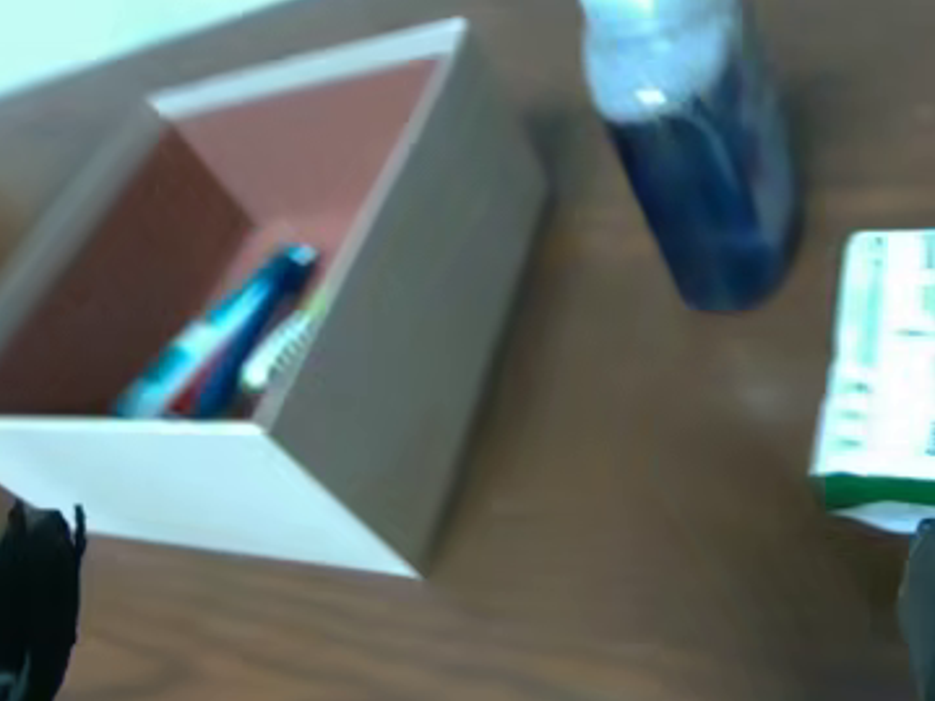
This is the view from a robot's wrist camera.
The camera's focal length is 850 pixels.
Q: does the gripper's pointing line pass within 1 in of the blue bottle seen at (675, 61)
A: No.
Q: how far ahead along the gripper direction is the blue bottle seen at (675, 61)
A: 6.6 in.
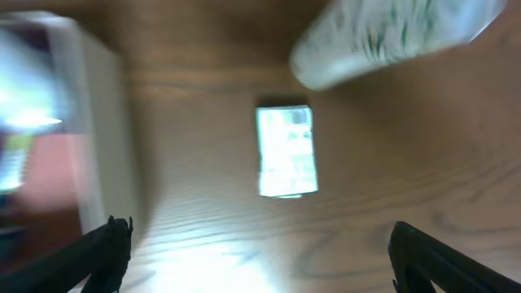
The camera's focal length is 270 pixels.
Q: does the gripper's pointing line pass within 2 in of the white bottle seen at (368, 33)
A: No.
Q: how far ahead along the gripper direction is the white bottle seen at (368, 33)
A: 3.0 in.
